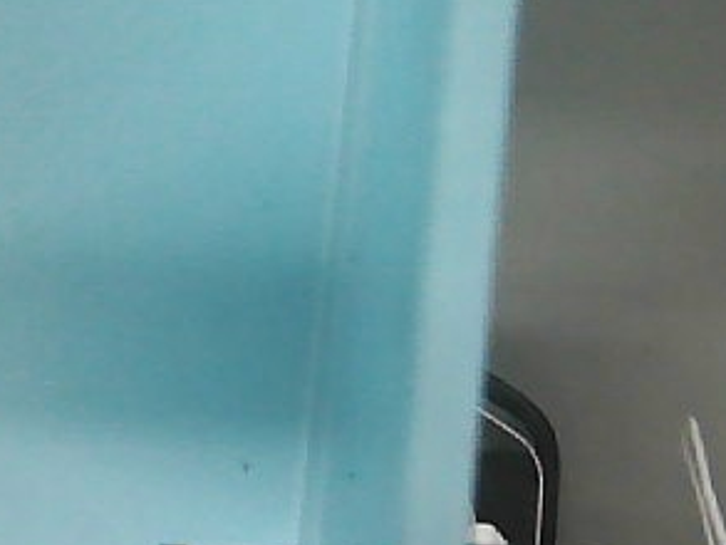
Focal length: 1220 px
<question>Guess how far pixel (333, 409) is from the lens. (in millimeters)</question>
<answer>162</answer>
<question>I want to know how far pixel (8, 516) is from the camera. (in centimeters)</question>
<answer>16.5</answer>
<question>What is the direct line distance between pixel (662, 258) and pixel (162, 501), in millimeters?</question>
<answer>897</answer>
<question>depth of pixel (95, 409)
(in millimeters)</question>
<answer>165</answer>
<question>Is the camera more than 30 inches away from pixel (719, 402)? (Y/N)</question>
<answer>Y</answer>
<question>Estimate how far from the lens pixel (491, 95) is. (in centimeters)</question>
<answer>9.7</answer>
